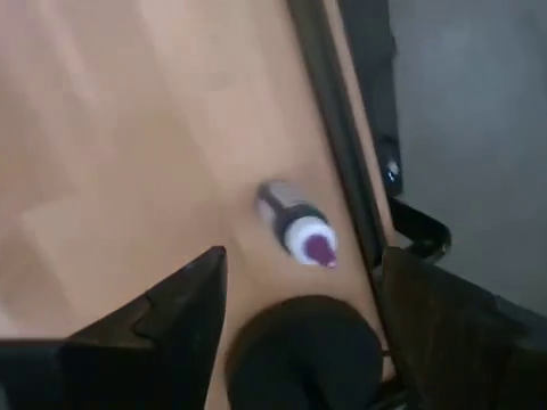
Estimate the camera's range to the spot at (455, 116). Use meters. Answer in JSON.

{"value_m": 1.228}

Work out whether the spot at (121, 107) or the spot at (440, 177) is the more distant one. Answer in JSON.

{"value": "spot at (440, 177)"}

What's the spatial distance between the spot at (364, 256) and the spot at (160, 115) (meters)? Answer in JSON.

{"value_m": 0.214}

